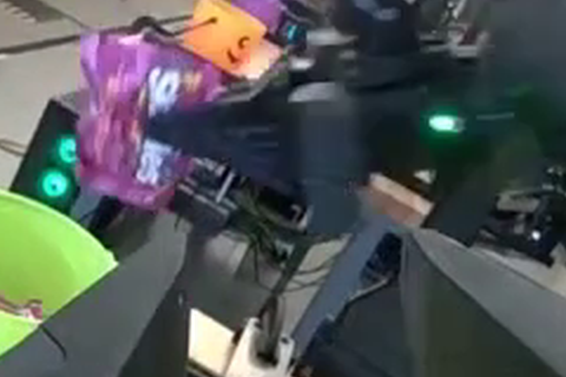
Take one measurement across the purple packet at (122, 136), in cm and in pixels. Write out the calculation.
Real size ≈ 7.8 cm
Edge pixels: (102, 191), (157, 45)
Apparent size = sqrt((157 - 102)^2 + (191 - 45)^2) = 156 px
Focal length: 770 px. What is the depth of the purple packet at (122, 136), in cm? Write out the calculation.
Distance from the camera = focal length * real size / apparent size = 770 * 7.8 / 156 = 38.5 cm
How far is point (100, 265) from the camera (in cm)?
54.7
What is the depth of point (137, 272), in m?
0.09
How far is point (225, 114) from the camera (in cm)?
35.7
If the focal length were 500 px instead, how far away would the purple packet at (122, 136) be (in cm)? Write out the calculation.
Distance from the camera = focal length * real size / apparent size = 500 * 7.8 / 156 = 25.0 cm
